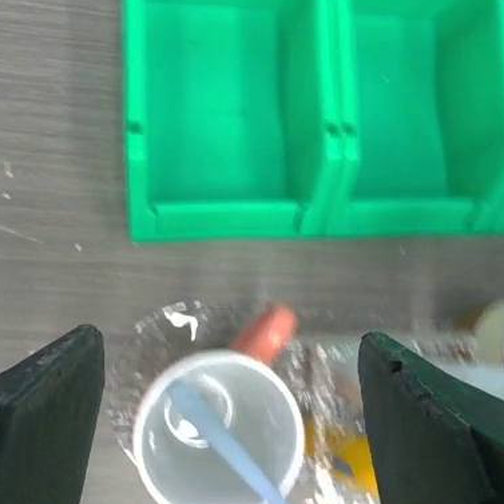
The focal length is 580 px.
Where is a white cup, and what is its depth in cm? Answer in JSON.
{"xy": [194, 484], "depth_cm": 28.8}
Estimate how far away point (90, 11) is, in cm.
38.9
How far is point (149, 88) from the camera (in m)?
0.391
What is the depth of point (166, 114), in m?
0.392
